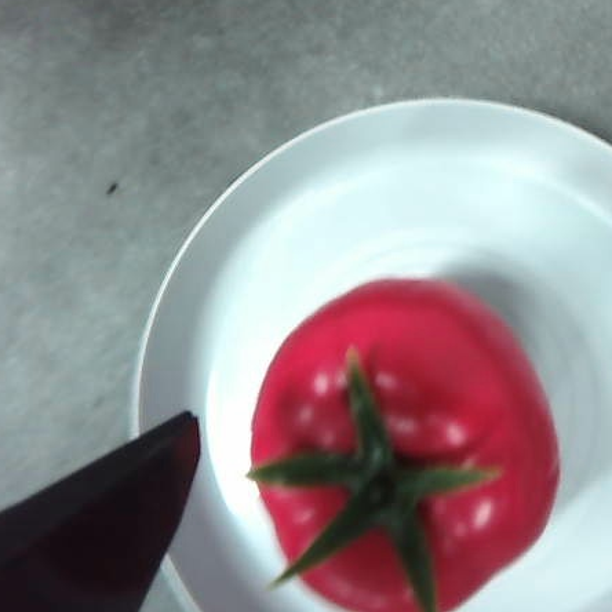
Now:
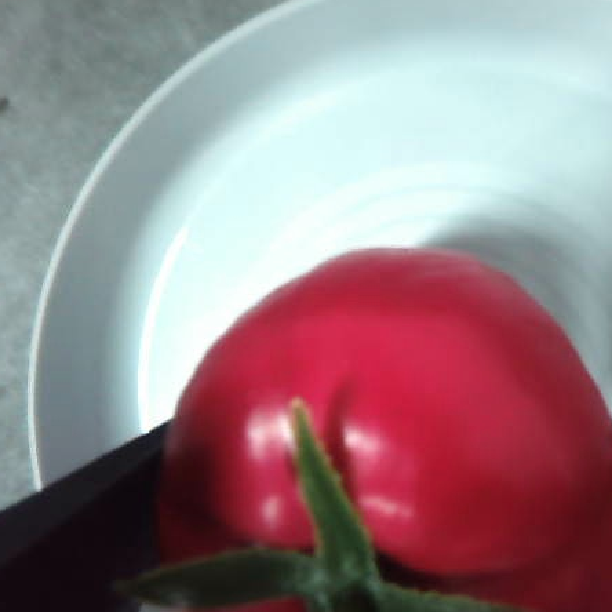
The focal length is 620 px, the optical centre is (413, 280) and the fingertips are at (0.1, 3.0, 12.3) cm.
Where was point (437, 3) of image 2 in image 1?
[429, 121]
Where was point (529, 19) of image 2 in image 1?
[489, 133]
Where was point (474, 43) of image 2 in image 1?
[453, 147]
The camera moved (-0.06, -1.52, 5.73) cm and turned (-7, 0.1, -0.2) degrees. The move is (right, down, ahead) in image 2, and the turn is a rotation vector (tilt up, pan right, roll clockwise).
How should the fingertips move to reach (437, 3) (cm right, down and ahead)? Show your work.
Match in image 1: (429, 121)
Lens distortion: small
With the camera's turn undone = (429, 121) rotated by (7, -0.1, 0.2) degrees = (429, 37)
Disparity in y = 37 - 3 = 34 px
Pixels from centre = 37 - 280 = -243 px
Depth = (focal length * move down - pixels from centre * move ahead) / disparity = (620 * (-1.52) - (-243) * 5.73) / 34 = (-942.4 - (-1392.39)) / 34 = 449.99 / 34 = 13.2 cm
Right of the camera = (x - centre x) * depth / focal length = (437 - 413) * 13.2 / 620 = 0.5 cm
Down from the camera = (y - centre y) * depth / focal length = (3 - 280) * 13.2 / 620 = -5.9 cm
From the fingertips = (right, down, depth) - fingertips = (0.5, -5.9, 13.2) - (0.1, 3.0, 12.3) = (0.4, -8.9, 0.9) cm
Is that point where the fingertips would close? no
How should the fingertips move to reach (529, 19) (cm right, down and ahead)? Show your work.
Match in image 1: (489, 133)
Lens distortion: small
With the camera's turn undone = (489, 133) rotated by (7, -0.1, 0.2) degrees = (491, 51)
Disparity in x = 491 - 529 = -38 px
Pixels from centre = 491 - 413 = 78 px
Depth = (focal length * move right - pixels from centre * move ahead) / disparity = (620 * (-0.06) - 78 * 5.73) / (-38) = (-37.2 - 446.94) / (-38) = -484.14 / (-38) = 12.7 cm
Right of the camera = (x - centre x) * depth / focal length = (529 - 413) * 12.7 / 620 = 2.4 cm
Down from the camera = (y - centre y) * depth / focal length = (19 - 280) * 12.7 / 620 = -5.3 cm
From the fingertips = (right, down, depth) - fingertips = (2.4, -5.3, 12.7) - (0.1, 3.0, 12.3) = (2.3, -8.3, 0.4) cm
Is that point where the fingertips would close? no
